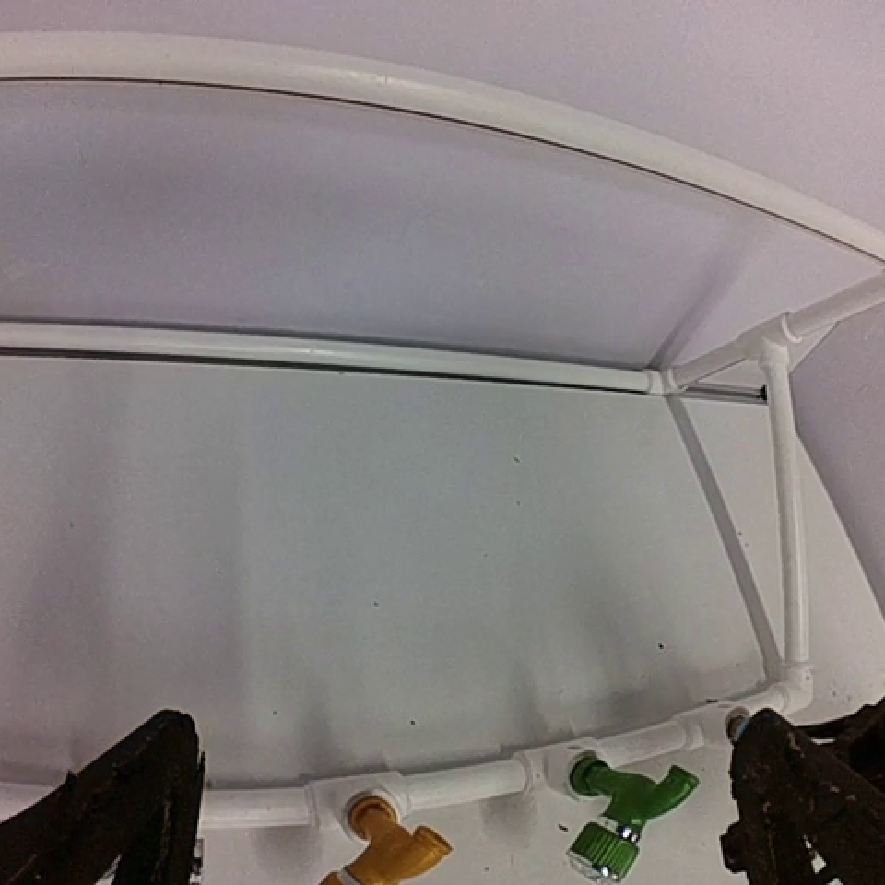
If I put my fingers on the left side of the green faucet near [605, 849], from the camera's view, are they between the green faucet near [605, 849] and the pipe near [76, 65]?
A: yes
B: no
-> A
Which direction should the pipe near [76, 65] be pushed, away from the camera or toward the camera, so it ends up the same distance from the lens as the green faucet near [605, 849]?
A: away from the camera
B: toward the camera
-> A
Sorting detections by x ascending, would the green faucet near [605, 849] come before or after an object sitting exactly at the image centre?
A: before
B: after
-> B
